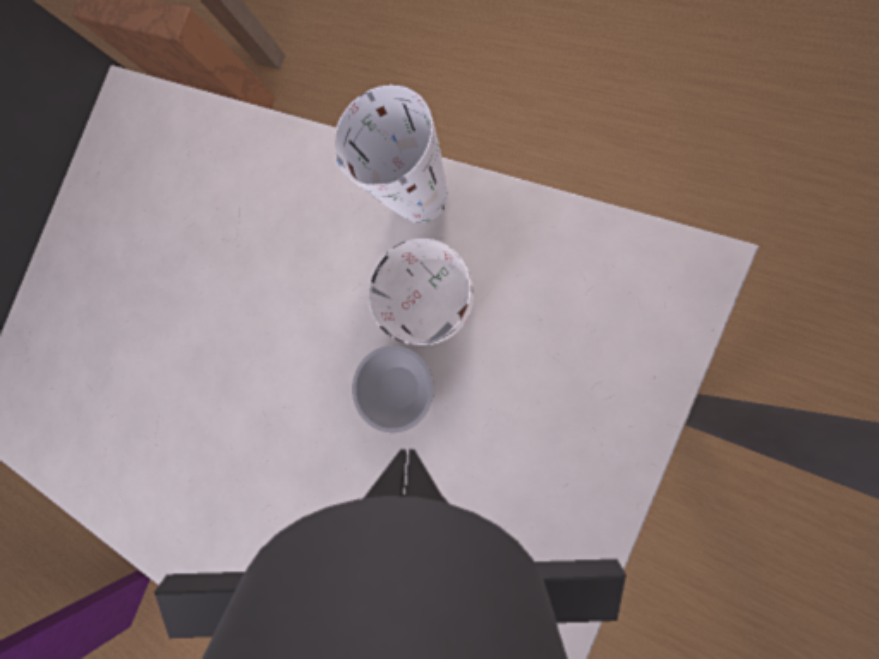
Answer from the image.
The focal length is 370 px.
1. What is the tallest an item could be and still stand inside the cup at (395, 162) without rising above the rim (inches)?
4.9 inches
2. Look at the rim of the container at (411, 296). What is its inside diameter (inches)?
4.2 inches
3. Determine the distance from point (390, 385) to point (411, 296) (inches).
4.2 inches
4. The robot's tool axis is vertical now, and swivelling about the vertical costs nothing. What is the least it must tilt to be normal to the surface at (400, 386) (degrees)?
0°
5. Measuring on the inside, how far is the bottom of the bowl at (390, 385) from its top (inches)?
0.9 inches
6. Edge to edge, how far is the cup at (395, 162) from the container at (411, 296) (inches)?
1.2 inches
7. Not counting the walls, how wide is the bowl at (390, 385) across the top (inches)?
3.4 inches
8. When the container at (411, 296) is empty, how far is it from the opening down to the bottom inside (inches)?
2.0 inches
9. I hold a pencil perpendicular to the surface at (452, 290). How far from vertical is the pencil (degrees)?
0°
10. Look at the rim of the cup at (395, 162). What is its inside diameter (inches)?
3.6 inches
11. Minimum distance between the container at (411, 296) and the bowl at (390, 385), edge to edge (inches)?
0.3 inches
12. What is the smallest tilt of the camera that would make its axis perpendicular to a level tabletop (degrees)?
15°
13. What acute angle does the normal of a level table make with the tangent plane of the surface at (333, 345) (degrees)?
90°
